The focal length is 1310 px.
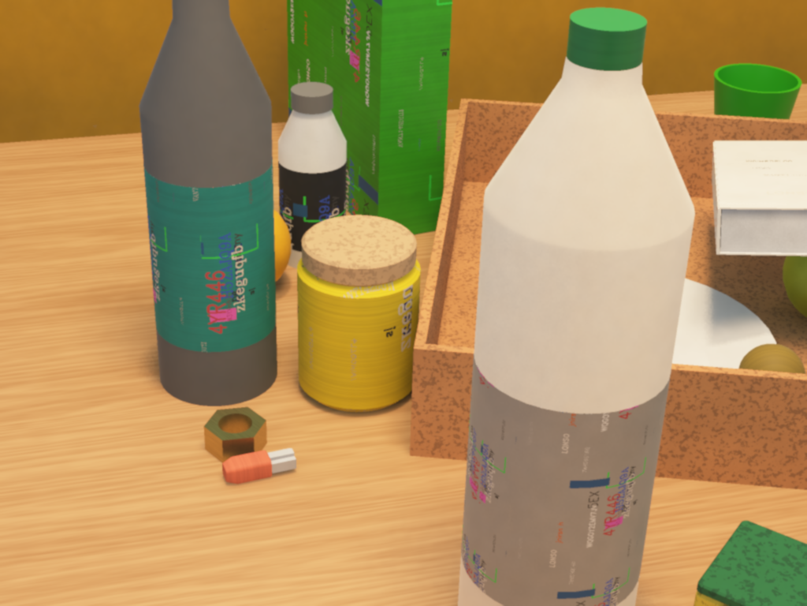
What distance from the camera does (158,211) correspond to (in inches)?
30.16

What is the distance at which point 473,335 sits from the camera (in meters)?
0.899

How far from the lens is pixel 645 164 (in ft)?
1.695

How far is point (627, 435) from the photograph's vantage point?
0.563 metres

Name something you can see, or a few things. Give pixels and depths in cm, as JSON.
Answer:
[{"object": "bottle", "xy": [574, 335], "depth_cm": 53.3}]

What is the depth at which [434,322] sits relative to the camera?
2.718ft

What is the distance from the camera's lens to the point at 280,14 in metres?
1.263

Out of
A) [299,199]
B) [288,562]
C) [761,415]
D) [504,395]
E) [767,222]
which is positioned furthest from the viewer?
[299,199]

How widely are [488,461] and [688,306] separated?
0.373m

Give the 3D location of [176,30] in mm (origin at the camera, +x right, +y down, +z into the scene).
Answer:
(-126, -151, 727)

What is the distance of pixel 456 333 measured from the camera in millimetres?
901

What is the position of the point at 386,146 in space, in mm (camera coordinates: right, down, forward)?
(-13, -118, 986)

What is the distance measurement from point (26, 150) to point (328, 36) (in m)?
0.310

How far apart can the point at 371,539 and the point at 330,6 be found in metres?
0.472

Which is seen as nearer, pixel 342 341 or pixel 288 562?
pixel 288 562

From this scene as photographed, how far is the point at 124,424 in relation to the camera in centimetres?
80.2

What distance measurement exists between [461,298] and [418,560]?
282 millimetres

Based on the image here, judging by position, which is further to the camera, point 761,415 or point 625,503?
point 761,415
